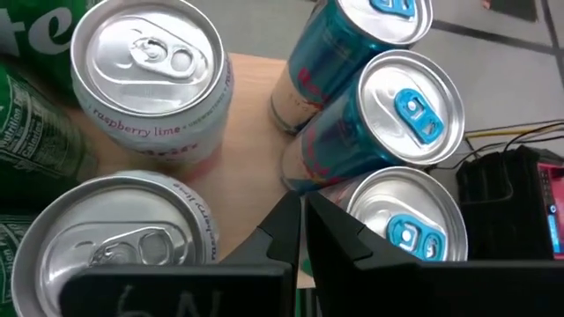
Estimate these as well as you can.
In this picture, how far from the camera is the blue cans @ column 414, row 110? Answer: 11.9 centimeters
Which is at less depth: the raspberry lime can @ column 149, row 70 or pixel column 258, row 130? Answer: the raspberry lime can @ column 149, row 70
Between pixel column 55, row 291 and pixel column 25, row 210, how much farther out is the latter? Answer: 5.1 centimeters
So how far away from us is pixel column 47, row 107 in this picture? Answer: 14.1 centimeters
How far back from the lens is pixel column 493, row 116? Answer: 168.3 centimeters
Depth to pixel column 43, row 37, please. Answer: 13.5 centimeters
